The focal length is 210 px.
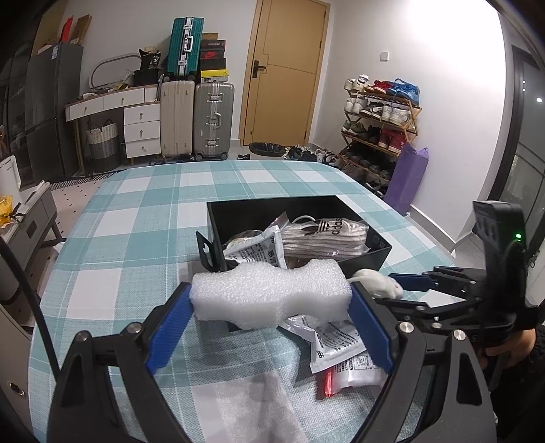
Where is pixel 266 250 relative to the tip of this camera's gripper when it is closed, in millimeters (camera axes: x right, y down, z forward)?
(-5, -11, 75)

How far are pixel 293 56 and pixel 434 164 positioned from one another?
190.2 centimetres

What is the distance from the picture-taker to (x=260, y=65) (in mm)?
1797

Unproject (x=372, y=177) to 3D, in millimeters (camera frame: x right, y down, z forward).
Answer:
(825, -403, 1540)

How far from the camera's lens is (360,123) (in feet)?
5.206

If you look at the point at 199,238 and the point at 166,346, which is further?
the point at 199,238

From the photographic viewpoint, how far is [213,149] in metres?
1.759

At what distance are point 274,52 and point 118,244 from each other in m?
2.478

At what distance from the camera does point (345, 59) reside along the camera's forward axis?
165.6cm

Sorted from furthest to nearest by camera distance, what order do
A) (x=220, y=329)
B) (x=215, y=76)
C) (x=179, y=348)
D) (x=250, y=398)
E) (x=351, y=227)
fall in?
(x=215, y=76) → (x=351, y=227) → (x=220, y=329) → (x=179, y=348) → (x=250, y=398)

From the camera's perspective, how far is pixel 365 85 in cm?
130.0

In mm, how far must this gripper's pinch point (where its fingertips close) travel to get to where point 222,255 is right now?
49

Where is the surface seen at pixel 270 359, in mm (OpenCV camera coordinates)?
(-1, 117, 159)

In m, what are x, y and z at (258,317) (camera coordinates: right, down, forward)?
(-0.007, 0.047, 0.100)

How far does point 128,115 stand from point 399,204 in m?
2.272

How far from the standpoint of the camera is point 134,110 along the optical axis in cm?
128.3

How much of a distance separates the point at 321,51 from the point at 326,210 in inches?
104.32

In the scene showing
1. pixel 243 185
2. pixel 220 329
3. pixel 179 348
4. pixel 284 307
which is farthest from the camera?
pixel 243 185

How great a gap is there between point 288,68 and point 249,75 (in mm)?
479

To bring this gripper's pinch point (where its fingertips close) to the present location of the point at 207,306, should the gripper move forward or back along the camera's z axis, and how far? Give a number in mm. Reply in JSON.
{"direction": "back", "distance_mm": 31}

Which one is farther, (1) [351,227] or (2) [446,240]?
(2) [446,240]

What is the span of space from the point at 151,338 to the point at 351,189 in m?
0.542

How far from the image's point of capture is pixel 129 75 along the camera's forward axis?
1.098 meters

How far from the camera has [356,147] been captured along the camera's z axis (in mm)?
1704

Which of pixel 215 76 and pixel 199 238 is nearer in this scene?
pixel 199 238

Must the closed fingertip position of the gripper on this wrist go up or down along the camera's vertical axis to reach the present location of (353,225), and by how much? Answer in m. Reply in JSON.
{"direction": "up", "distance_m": 0.037}

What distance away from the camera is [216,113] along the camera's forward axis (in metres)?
1.568
